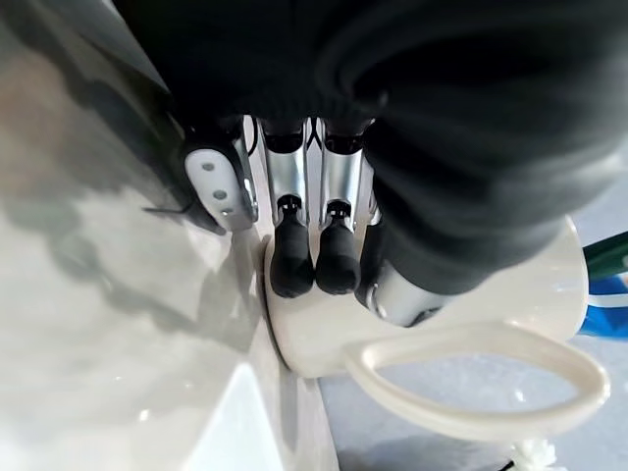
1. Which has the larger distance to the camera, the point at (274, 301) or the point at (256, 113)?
I'd go with the point at (274, 301).
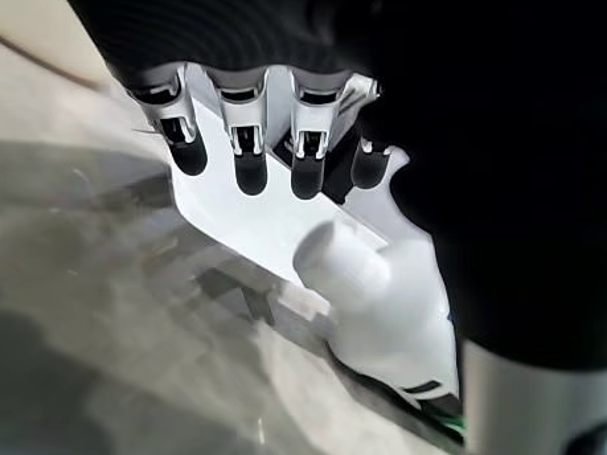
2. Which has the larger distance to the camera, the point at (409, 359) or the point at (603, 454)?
I'd go with the point at (409, 359).
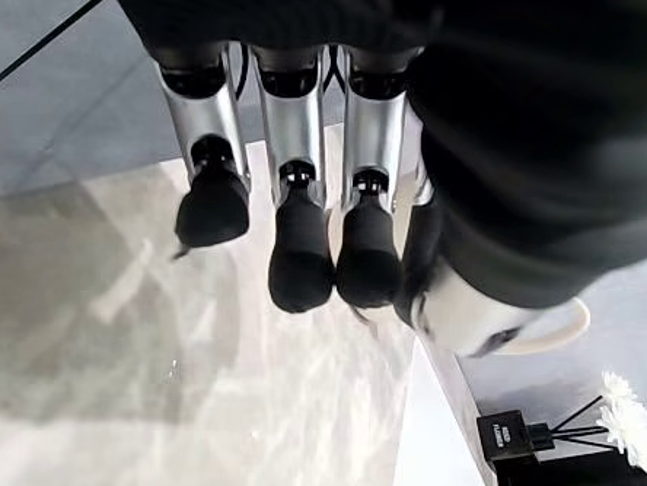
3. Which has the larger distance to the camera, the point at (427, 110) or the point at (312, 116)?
I'd go with the point at (312, 116).
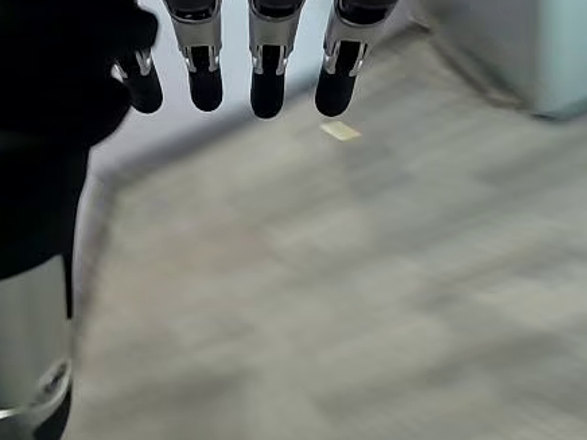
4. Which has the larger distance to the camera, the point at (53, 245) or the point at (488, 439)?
I'd go with the point at (488, 439).
